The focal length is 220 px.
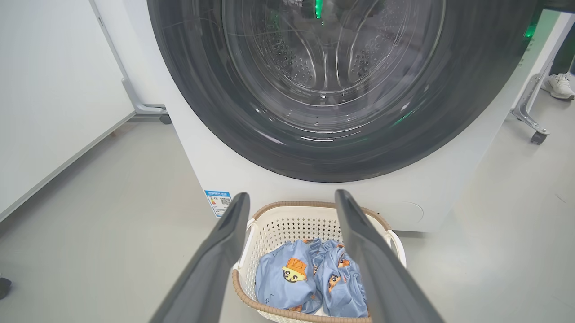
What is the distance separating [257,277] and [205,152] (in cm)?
29.1

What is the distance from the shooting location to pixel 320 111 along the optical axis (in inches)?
16.57

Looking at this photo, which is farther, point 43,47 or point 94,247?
point 43,47

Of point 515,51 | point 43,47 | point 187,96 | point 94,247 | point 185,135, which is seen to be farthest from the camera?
point 43,47

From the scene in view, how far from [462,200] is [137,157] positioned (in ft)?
3.943

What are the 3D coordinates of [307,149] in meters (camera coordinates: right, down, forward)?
(0.038, -0.039, 0.401)

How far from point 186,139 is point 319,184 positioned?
0.300 meters

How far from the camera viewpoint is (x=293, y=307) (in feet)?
1.375

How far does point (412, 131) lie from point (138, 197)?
2.700ft

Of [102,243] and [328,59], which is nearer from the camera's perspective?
[328,59]

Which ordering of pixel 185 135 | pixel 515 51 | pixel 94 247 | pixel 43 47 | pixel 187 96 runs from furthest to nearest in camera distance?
1. pixel 43 47
2. pixel 94 247
3. pixel 185 135
4. pixel 187 96
5. pixel 515 51

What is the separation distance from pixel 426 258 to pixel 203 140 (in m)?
0.589

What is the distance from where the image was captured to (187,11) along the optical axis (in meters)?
0.296

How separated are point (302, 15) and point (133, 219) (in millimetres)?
716

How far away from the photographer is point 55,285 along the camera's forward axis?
20.35 inches

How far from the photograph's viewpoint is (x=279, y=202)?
503mm

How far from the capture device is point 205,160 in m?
0.497

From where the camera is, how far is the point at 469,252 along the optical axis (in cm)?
53.6

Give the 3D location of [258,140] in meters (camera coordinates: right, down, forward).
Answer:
(-0.052, -0.057, 0.408)

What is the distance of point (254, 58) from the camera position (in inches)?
14.64

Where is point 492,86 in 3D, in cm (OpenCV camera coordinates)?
(26.8, -11.1, 27.8)

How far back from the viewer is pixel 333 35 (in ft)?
1.150
